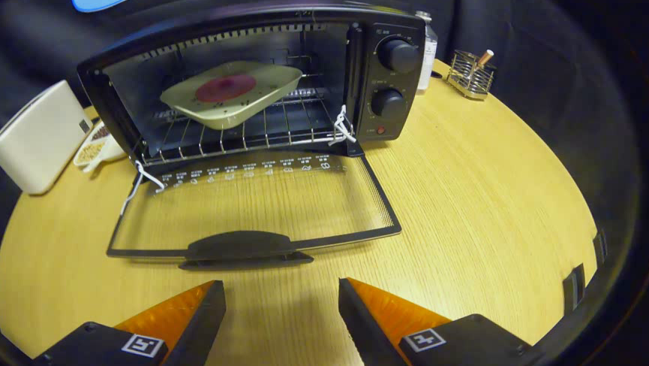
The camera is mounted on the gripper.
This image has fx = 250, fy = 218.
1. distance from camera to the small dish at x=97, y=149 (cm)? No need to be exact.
The estimated depth of the small dish at x=97, y=149 from the camera is 28 centimeters.
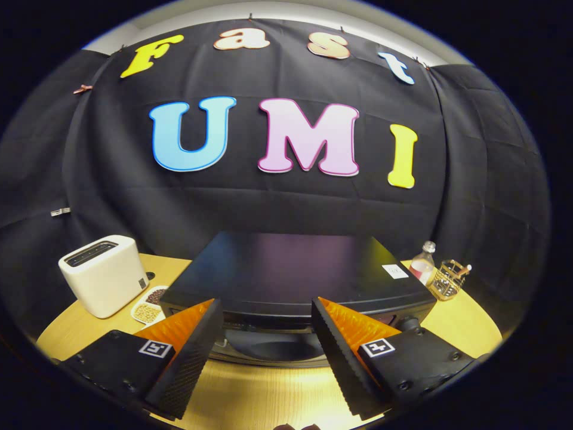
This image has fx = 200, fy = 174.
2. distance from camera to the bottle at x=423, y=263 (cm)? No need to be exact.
The estimated depth of the bottle at x=423, y=263 from the camera is 36 centimeters.
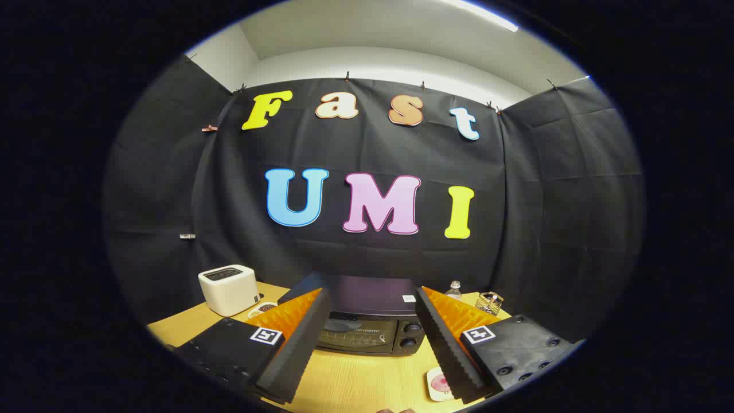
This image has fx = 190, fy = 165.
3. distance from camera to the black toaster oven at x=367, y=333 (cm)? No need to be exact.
The estimated depth of the black toaster oven at x=367, y=333 from the camera is 31 centimeters.
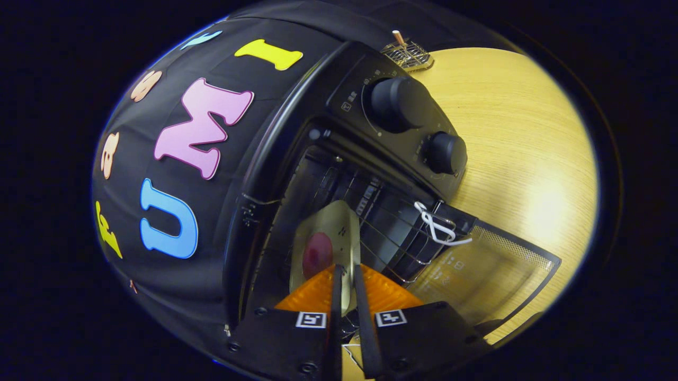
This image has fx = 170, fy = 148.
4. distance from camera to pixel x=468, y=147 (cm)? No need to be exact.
The estimated depth of pixel x=468, y=147 from the camera is 18 centimeters.
